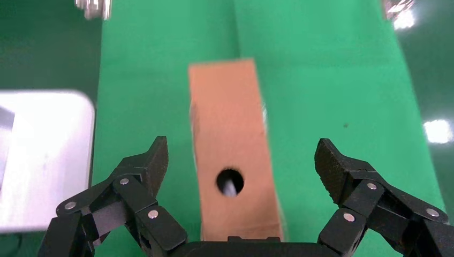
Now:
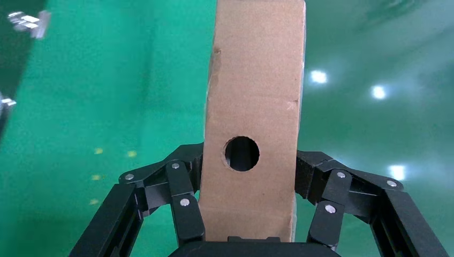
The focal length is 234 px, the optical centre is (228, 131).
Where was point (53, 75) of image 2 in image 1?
[131, 54]
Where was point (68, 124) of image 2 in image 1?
[158, 107]
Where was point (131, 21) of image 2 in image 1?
out of view
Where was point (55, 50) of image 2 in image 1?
[128, 25]
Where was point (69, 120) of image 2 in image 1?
[158, 102]
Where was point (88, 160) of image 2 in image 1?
[189, 148]
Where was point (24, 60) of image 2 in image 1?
[100, 46]
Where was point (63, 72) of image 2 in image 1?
[141, 48]
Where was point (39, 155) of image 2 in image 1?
[136, 149]
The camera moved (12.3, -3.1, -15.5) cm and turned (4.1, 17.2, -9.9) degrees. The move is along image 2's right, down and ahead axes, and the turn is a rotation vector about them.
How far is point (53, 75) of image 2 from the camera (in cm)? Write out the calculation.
Same point in image 1: (131, 54)
Lens distortion: small
Corrected for the turn = (131, 54) rotated by (-4.1, -17.2, 9.9) degrees = (55, 35)
Parallax in y = 35 − 75 = -40 px
Pixels from centre = 35 − 131 = -96 px
Depth = (focal length × move down − pixels from centre × move ahead) / parallax = (234 × (-3.1) − (-96) × (-15.5)) / (-40) = (-725.4 − 1488) / (-40) = -2213.4 / (-40) = 55.3 cm
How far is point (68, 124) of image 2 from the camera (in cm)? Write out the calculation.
Same point in image 1: (158, 107)
Lens distortion: small
Corrected for the turn = (158, 107) rotated by (-4.1, -17.2, 9.9) degrees = (77, 102)
Parallax in y = 102 − 124 = -22 px
Pixels from centre = 102 − 131 = -29 px
Depth = (focal length × move down − pixels from centre × move ahead) / parallax = (234 × (-3.1) − (-29) × (-15.5)) / (-22) = (-725.4 − 449.5) / (-22) = -1174.9 / (-22) = 53.4 cm
